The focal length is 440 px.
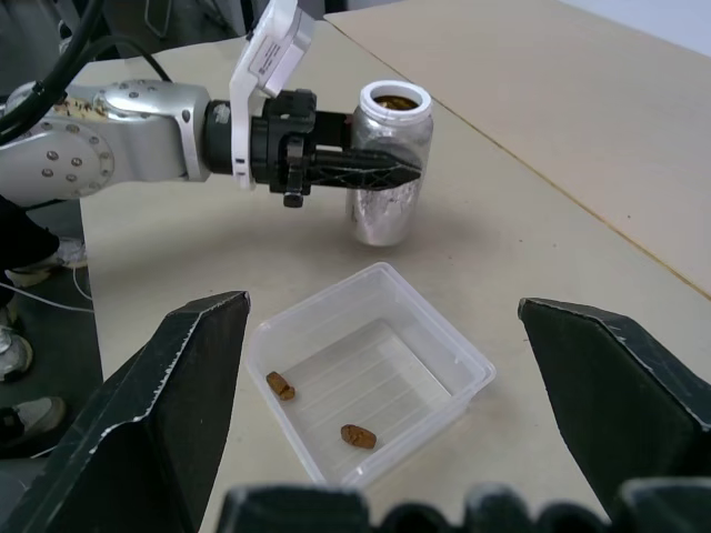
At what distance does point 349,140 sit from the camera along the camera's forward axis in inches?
11.47

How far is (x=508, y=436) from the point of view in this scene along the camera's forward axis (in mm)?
241

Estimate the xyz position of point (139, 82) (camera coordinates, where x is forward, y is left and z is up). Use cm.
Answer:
(27.2, 13.2, 11.5)

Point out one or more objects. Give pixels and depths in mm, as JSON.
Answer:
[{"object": "jar", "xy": [384, 215], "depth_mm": 307}]

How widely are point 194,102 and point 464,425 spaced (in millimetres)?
247

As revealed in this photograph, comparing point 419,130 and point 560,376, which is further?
point 419,130

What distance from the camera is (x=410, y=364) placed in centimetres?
27.4

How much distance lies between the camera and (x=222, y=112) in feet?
0.883

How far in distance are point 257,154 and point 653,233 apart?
0.311 metres

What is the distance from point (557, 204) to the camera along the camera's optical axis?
0.371 meters

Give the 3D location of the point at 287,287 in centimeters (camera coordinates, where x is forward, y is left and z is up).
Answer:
(31.7, 4.6, -1.5)

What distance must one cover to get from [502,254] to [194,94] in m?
0.240

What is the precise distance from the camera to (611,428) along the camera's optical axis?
0.237 feet

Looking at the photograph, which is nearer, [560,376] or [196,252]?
[560,376]

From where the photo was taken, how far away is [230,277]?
12.71 inches

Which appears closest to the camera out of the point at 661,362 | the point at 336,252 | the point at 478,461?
the point at 661,362

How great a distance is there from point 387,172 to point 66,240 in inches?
47.53

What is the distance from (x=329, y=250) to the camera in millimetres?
339
